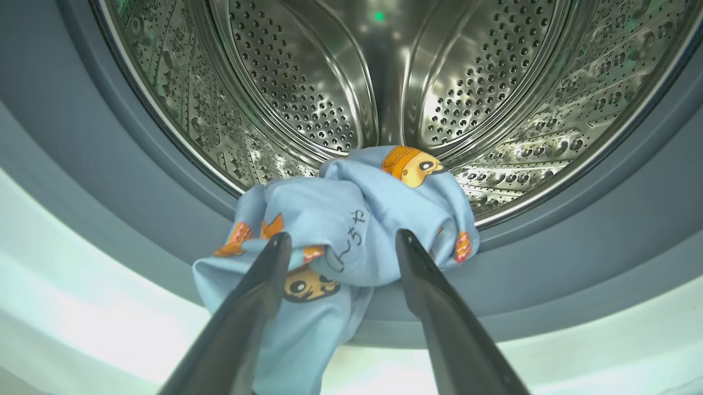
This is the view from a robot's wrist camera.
Prompt: Camera distance of the point at [112, 168]?
Options: 238 mm | 127 mm | 36 mm | 67 mm
Response: 127 mm

Prompt: How far does the camera sit from the gasket located at [137, 180]?
Options: 137 mm | 299 mm
Response: 137 mm

Prompt: Checking: how far is the point at [528, 364] from my camera right now?
Options: 136 mm | 307 mm | 462 mm | 204 mm
Response: 136 mm

Prompt: Which of the point at [79, 109] or the point at [504, 263] is the shorter distance from the camera?
Options: the point at [504, 263] | the point at [79, 109]
Response: the point at [79, 109]

Prompt: If I'm looking through this camera, how far away is the point at [107, 190]?
Options: 55 mm | 119 mm | 37 mm | 81 mm
Response: 119 mm

Prompt: Length of the straight line joining the point at [112, 168] and the gasket located at [137, 180] (millimetres)?
Response: 13 mm.

